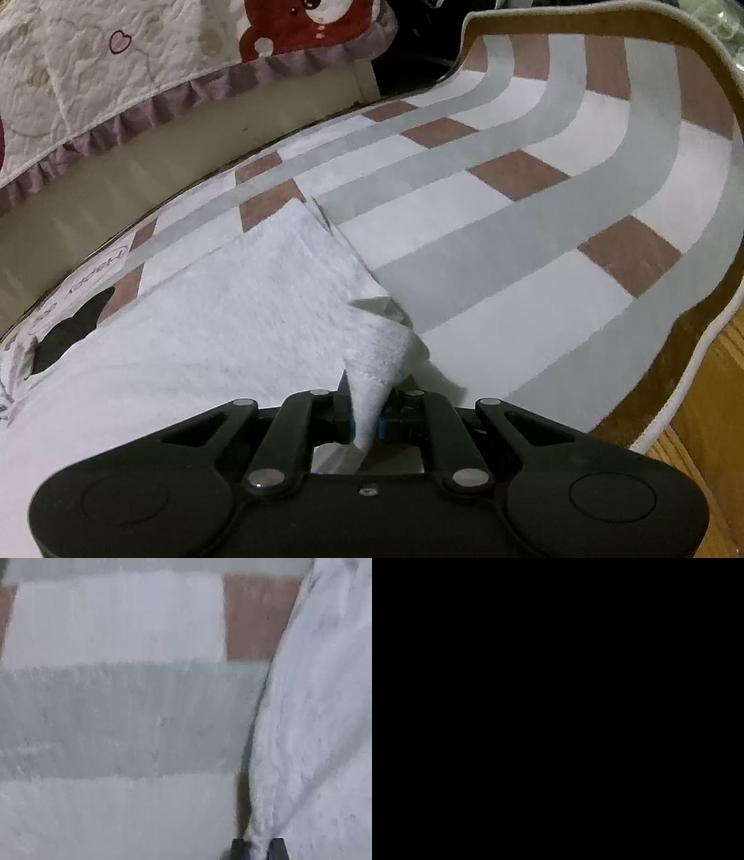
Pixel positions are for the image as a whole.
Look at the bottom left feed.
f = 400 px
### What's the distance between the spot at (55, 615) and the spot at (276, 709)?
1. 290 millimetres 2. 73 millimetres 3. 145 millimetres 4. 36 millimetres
3.

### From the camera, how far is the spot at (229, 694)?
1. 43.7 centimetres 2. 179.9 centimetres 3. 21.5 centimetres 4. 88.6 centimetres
3.

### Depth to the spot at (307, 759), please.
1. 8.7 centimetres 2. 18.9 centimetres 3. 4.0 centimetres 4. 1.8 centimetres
2.

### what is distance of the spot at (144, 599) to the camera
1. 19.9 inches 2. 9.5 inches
2.

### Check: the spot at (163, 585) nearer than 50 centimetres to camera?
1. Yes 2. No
1.

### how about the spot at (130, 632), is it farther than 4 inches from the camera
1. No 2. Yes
2.

